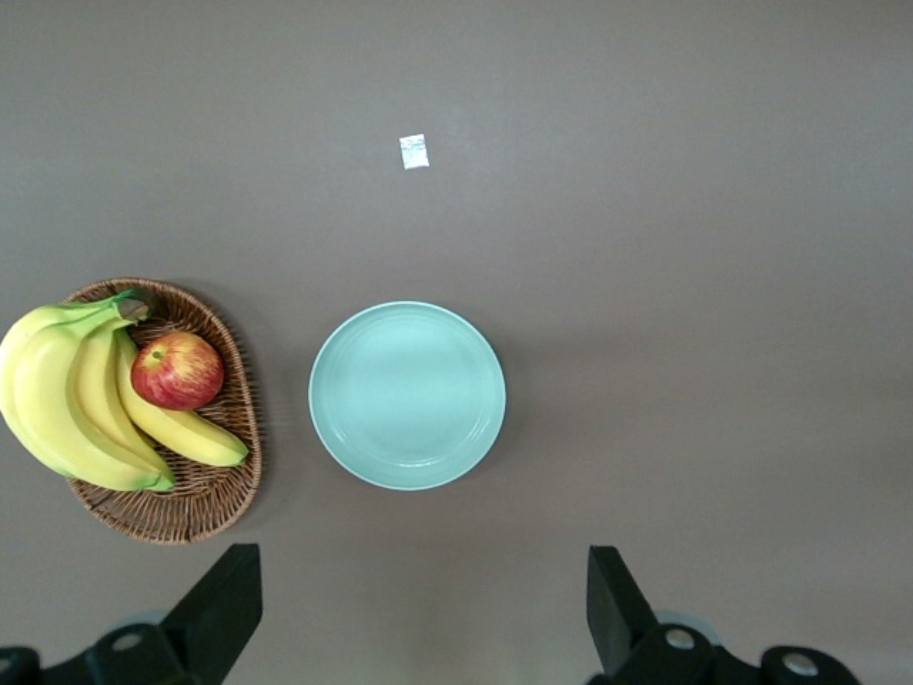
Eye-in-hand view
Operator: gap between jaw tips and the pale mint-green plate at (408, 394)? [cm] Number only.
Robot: 41.6
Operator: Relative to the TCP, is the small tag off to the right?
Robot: no
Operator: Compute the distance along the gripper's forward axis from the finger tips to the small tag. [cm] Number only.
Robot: 38.7
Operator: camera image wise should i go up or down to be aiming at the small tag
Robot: up
